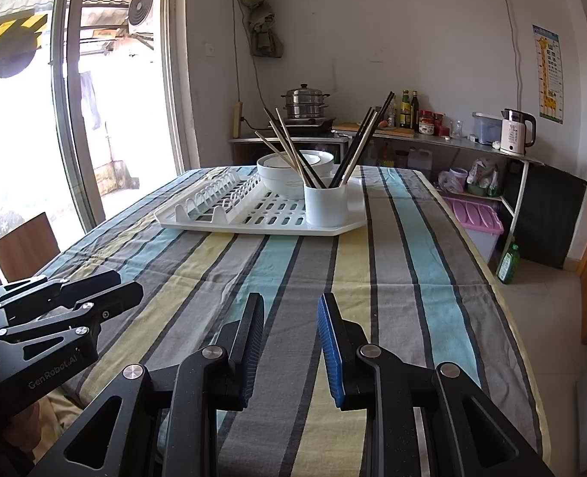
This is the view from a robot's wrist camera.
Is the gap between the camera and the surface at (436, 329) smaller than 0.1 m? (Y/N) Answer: N
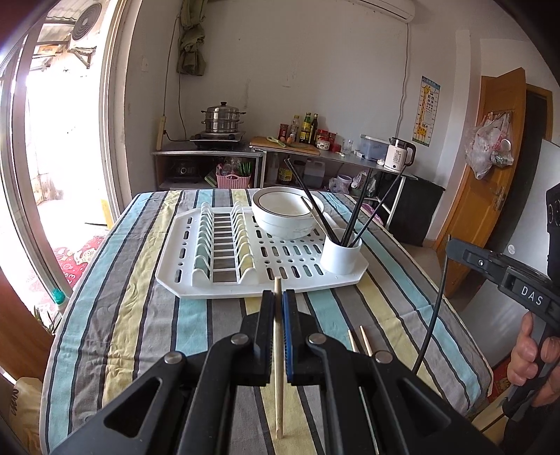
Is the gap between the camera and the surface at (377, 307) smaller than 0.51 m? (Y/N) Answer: Y
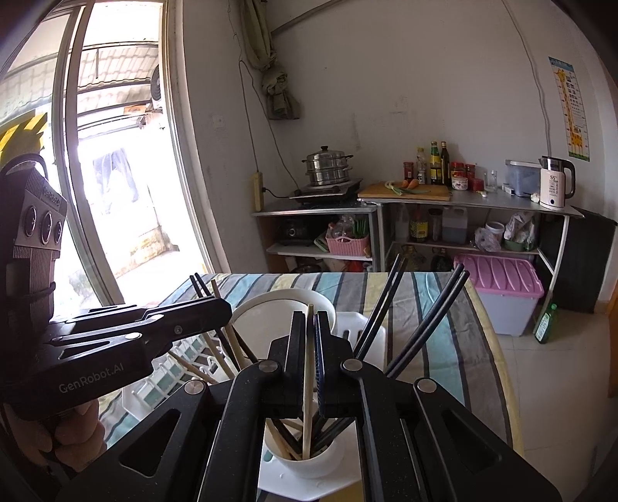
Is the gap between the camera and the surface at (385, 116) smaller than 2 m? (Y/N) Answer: Y
